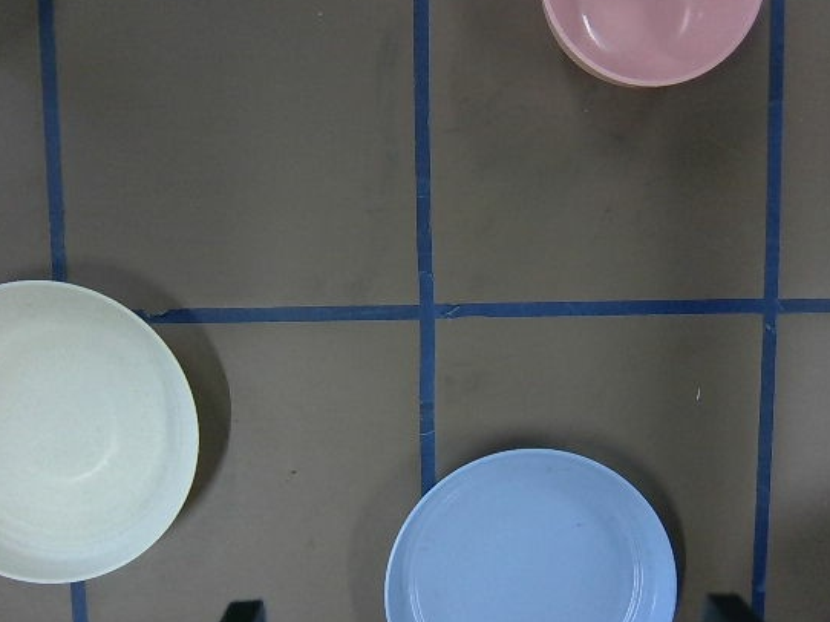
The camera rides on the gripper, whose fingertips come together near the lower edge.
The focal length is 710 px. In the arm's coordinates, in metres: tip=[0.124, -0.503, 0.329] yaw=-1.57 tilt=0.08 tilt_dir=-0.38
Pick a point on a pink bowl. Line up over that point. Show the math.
Pink bowl: pixel (653, 31)
Spot straight below the gripper: (430, 422)
Gap right in the picture: about 0.151 m
Gap up in the picture: about 0.257 m
Picture right, in the arm's axes = (cos(yaw), sin(yaw)) = (cos(-1.57), sin(-1.57)) = (0.001, -1.000)
Picture up, in the arm's axes = (-sin(yaw), cos(yaw)) = (1.000, 0.001)
Move = gap right * picture right + gap up * picture up = 0.151 * (0.001, -1.000) + 0.257 * (1.000, 0.001) = (0.257, -0.151) m
New position = tip + move = (0.124, -0.503) + (0.257, -0.151) = (0.381, -0.654) m
Length of the move = sqrt(0.257^2 + (-0.151)^2) = 0.298 m
Lined up before moving (within 0.02 m)? 0.298 >= 0.02, so no
